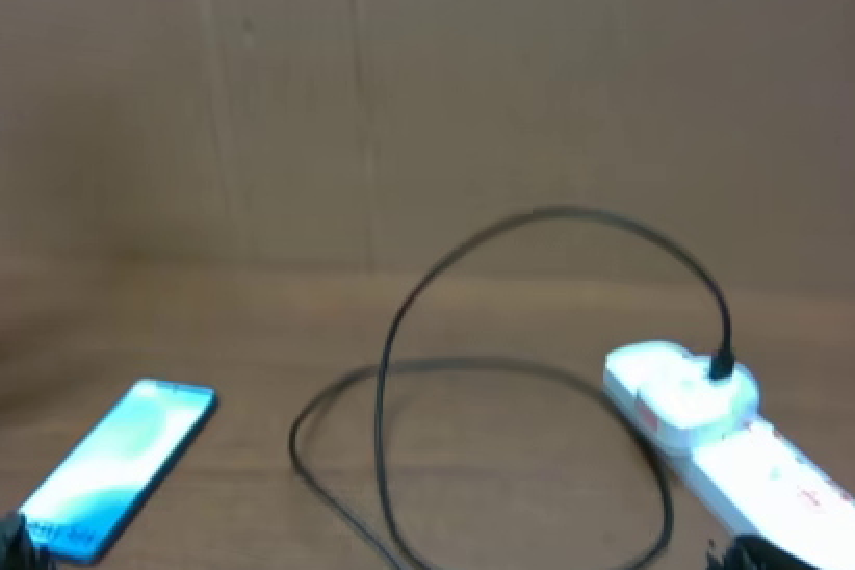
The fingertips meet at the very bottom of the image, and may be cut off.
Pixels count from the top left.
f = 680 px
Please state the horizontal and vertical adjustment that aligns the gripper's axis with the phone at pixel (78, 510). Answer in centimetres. Move 20.5 centimetres left and 22.0 centimetres down.
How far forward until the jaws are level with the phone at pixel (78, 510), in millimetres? About 269 millimetres along the axis.
